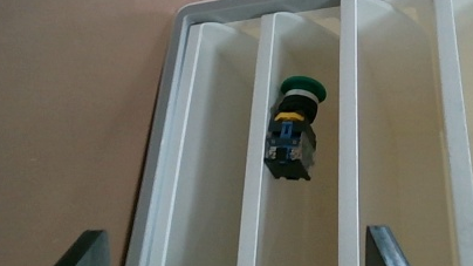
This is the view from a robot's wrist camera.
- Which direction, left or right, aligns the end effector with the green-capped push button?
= right
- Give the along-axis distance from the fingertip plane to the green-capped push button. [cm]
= 17.6
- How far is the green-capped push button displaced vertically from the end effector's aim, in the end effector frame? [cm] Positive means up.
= 0.3
